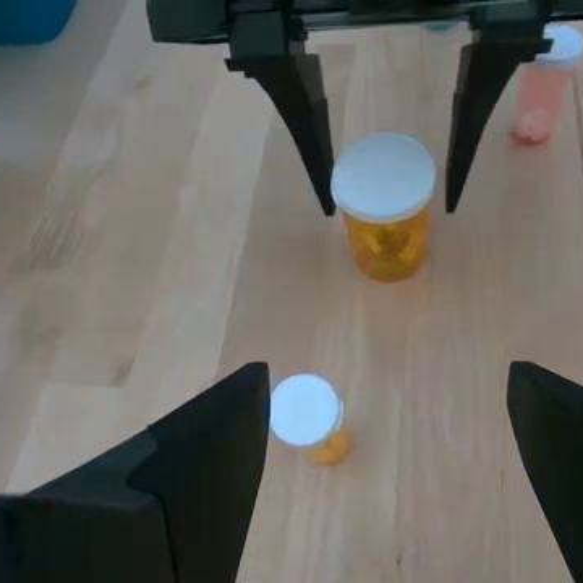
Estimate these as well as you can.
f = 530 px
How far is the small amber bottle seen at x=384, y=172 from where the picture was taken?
22.5 cm, roughly.
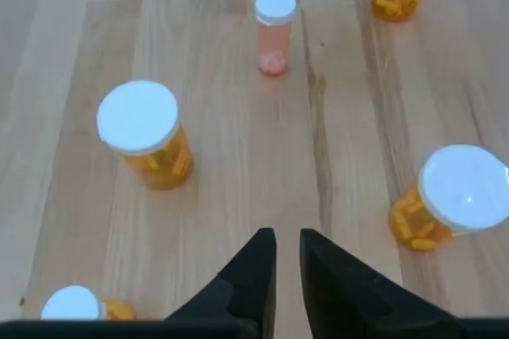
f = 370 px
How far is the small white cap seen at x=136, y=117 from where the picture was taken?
19.8 cm, roughly.
